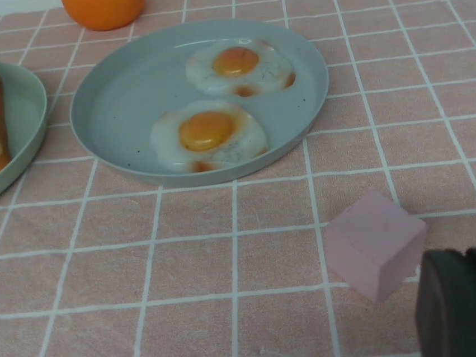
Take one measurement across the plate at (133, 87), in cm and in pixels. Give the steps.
Actual span ≈ 18.3 cm
Edge pixels: (70, 118), (328, 89)
Span in the image = √((328 − 70)² + (118 − 89)²) = 260 px
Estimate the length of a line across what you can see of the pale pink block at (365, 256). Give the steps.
Actual span ≈ 4.6 cm
Edge pixels: (348, 283), (398, 207)
Span in the image = √((398 − 348)² + (283 − 207)²) = 91 px
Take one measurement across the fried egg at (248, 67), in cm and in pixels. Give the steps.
Actual span ≈ 8.6 cm
Edge pixels: (185, 67), (293, 67)
Span in the image = 293 − 185 = 108 px
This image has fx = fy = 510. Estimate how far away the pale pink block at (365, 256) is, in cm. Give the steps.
Distance = focal length × actual span ÷ span in the image = 510 × 4.6 ÷ 91 = 25.8 cm
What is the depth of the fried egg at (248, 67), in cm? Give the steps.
Distance = focal length × actual span ÷ span in the image = 510 × 8.6 ÷ 108 = 40.6 cm
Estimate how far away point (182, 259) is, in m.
0.282
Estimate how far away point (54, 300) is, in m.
0.272
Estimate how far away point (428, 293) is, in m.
0.096
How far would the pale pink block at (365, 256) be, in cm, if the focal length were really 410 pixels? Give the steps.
Distance = focal length × actual span ÷ span in the image = 410 × 4.6 ÷ 91 = 20.7 cm
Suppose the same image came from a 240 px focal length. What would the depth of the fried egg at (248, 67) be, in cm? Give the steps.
Distance = focal length × actual span ÷ span in the image = 240 × 8.6 ÷ 108 = 19.1 cm
